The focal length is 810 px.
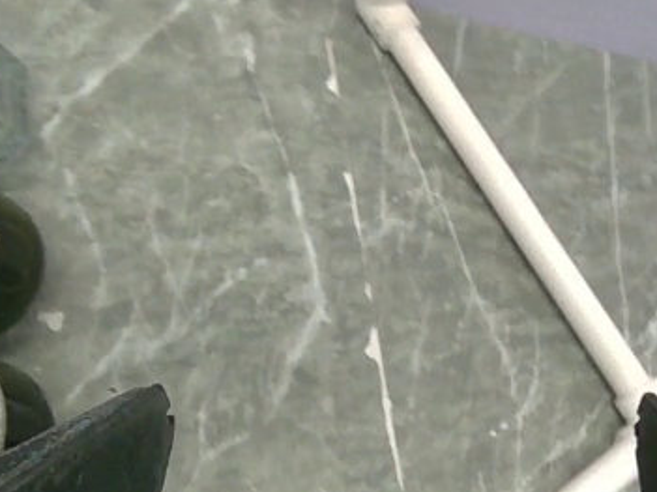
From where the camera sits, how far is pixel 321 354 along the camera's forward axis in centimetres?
47.2

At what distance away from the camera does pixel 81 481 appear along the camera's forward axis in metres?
0.12

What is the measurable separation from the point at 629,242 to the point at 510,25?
20.9cm

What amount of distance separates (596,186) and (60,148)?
1.281 ft

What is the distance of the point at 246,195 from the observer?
1.661 feet

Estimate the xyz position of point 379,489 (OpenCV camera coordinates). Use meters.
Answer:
(0.029, 0.136, 0.443)

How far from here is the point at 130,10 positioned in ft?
1.78

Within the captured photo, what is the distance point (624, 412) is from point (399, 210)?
202mm

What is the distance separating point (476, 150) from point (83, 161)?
254 mm

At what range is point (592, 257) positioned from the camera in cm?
59.0

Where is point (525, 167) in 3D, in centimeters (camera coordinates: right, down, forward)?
(15.0, -6.0, 60.8)

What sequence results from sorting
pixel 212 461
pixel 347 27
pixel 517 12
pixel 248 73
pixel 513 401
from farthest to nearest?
pixel 517 12, pixel 347 27, pixel 248 73, pixel 513 401, pixel 212 461

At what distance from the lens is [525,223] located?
0.55 meters

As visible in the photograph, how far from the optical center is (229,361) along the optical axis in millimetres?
450

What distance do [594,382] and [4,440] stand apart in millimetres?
371

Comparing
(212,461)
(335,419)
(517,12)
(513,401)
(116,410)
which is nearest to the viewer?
(116,410)

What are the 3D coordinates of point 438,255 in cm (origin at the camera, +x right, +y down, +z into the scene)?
(7.5, 0.7, 53.7)

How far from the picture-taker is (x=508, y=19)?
0.67 metres

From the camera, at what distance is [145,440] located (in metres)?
0.14

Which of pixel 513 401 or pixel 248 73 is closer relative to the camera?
pixel 513 401

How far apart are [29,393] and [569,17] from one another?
20.66 inches

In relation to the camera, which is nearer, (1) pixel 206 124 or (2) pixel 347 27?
(1) pixel 206 124

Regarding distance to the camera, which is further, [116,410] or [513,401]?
[513,401]
